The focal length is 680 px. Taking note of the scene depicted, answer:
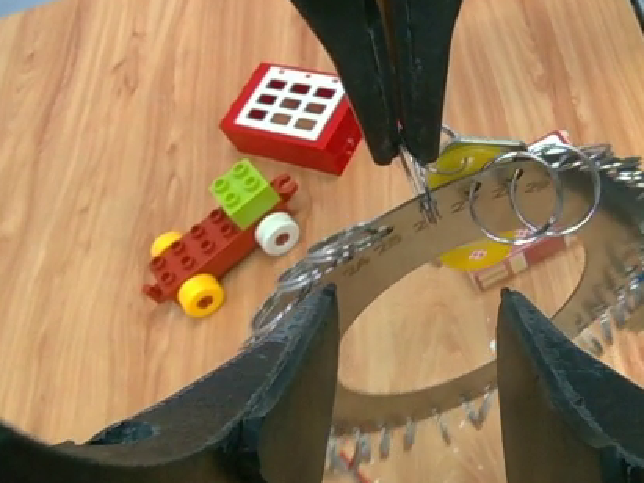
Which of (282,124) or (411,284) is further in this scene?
(282,124)

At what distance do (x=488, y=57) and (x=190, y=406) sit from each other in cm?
44.5

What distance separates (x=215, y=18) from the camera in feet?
2.080

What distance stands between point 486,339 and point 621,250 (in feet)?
0.711

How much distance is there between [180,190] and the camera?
53.5 centimetres

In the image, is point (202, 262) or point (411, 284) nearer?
point (411, 284)

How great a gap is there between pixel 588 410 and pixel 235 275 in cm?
40.2

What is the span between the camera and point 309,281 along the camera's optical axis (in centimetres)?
16.0

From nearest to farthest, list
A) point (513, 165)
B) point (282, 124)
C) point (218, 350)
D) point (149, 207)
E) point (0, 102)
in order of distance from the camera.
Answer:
1. point (513, 165)
2. point (218, 350)
3. point (282, 124)
4. point (149, 207)
5. point (0, 102)

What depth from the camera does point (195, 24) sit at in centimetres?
64.3

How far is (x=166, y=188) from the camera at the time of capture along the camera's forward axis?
1.781 ft

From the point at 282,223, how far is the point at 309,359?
344 mm

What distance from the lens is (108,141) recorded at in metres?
0.600

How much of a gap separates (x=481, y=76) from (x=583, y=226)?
33.5 centimetres

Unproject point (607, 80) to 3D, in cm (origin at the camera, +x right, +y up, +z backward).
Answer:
(19.1, 10.8, -43.0)

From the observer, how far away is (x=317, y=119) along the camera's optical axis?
0.469m

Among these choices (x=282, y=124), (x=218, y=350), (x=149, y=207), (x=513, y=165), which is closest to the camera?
(x=513, y=165)

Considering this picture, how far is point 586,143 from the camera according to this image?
413mm

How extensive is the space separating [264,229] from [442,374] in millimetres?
152

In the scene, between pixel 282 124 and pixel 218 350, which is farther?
pixel 282 124

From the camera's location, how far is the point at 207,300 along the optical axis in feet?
1.511

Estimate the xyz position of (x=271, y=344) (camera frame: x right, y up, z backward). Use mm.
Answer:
(-8, -16, -111)

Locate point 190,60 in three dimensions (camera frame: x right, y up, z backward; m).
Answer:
(-0.114, 0.160, -0.617)
